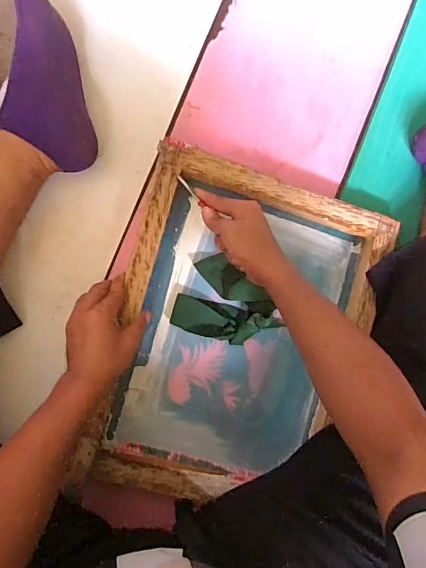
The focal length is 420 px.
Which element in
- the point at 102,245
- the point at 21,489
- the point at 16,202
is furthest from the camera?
the point at 102,245

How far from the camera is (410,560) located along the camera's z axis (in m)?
0.31

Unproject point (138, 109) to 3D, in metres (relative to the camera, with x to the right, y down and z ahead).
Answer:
(-0.109, -0.256, 0.616)

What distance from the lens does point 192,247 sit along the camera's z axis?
2.021 ft

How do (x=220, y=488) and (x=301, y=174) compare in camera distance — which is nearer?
(x=220, y=488)

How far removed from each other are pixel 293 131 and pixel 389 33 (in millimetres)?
221

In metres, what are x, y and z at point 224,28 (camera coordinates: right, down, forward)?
(0.016, -0.378, 0.622)

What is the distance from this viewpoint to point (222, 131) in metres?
0.63

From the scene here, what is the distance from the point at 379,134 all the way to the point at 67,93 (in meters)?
0.47

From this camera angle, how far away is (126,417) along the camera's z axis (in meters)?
0.60

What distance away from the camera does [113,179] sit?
610mm

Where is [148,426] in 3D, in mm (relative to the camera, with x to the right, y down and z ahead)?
(-93, 205, 599)

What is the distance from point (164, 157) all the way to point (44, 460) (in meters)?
0.40

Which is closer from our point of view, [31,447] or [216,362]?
[31,447]

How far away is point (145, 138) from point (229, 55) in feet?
0.58

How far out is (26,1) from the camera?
1.671 ft

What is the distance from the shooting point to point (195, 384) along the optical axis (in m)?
0.62

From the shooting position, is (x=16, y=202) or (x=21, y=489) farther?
(x=16, y=202)

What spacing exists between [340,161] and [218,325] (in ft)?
1.05

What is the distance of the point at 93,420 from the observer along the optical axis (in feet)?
1.85

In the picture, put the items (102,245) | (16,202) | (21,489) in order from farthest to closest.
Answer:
(102,245) > (16,202) > (21,489)

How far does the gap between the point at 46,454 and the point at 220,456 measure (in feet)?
0.87

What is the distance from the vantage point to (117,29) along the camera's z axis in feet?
2.00
